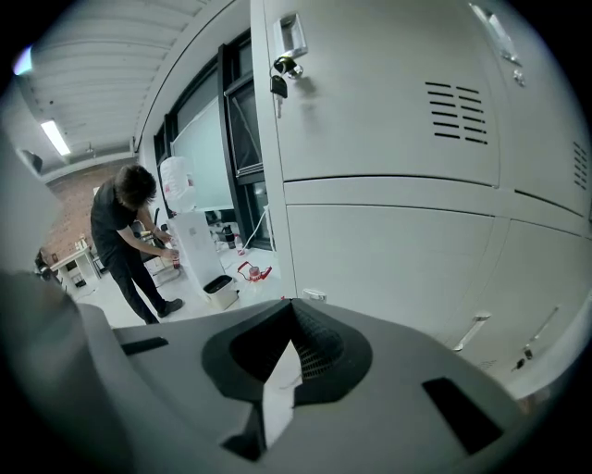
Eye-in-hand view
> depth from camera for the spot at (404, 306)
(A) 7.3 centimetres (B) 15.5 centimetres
B
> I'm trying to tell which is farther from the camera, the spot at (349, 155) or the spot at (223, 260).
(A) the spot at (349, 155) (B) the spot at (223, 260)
B
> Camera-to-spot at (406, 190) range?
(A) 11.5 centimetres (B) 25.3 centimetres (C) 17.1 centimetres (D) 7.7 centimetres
A
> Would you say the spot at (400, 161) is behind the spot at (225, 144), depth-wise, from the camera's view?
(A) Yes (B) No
B
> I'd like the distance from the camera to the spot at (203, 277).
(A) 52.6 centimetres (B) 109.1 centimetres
B
